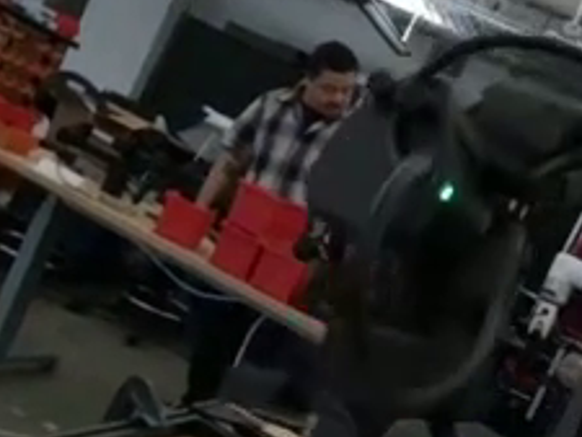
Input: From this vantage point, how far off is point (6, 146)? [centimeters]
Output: Somewhere near 323.1 cm.
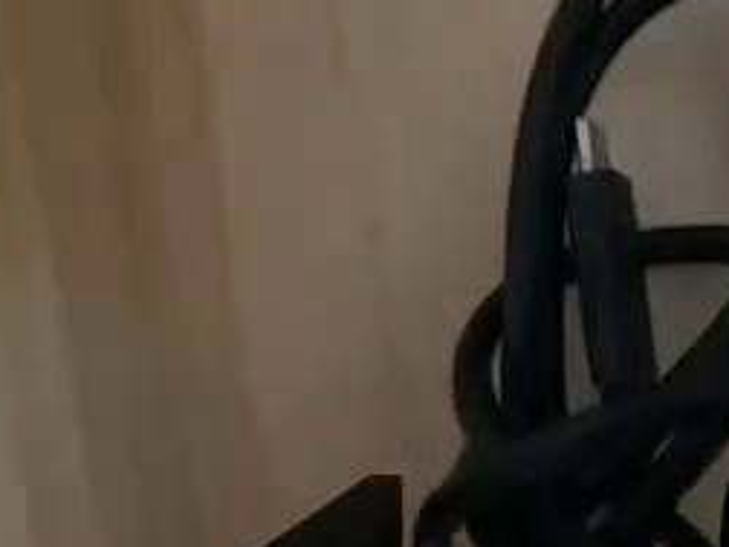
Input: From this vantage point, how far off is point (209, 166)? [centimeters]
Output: Somewhere near 13.7 cm.
